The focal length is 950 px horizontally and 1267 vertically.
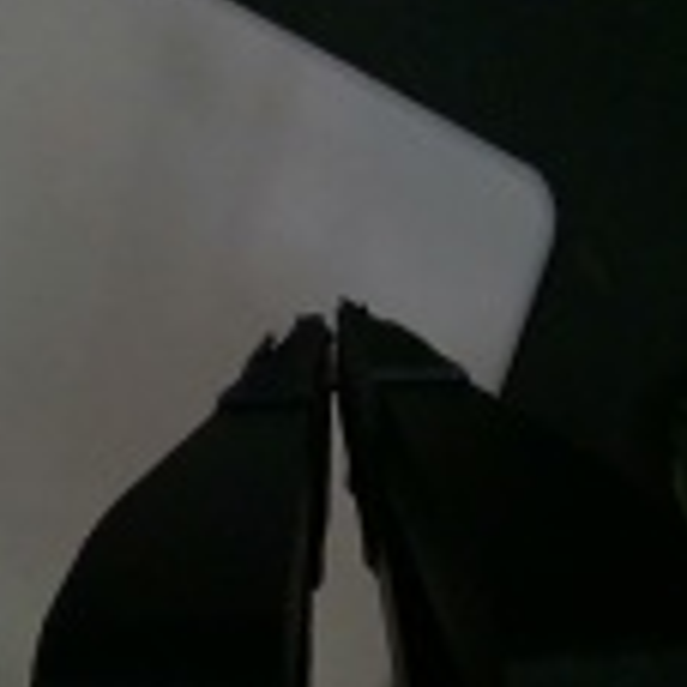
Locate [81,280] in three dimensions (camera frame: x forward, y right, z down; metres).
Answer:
(0.186, -0.052, -0.009)

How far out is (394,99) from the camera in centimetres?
17.6

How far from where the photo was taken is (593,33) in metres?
0.173

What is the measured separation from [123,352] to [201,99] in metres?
0.041

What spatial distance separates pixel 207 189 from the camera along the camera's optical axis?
18.2 centimetres

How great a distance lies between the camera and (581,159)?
6.94 inches

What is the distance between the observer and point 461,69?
17.6cm

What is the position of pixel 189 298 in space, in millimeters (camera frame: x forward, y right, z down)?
(184, -30, -7)

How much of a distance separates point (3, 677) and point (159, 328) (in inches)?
2.59

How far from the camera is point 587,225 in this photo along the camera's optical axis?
0.177 meters

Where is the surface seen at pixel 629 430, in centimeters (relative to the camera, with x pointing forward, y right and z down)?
(18.1, 5.3, 1.2)

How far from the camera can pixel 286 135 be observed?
179 millimetres

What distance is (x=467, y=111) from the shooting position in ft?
0.581

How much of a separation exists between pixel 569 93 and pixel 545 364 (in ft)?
0.125

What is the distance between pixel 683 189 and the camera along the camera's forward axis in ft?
0.574
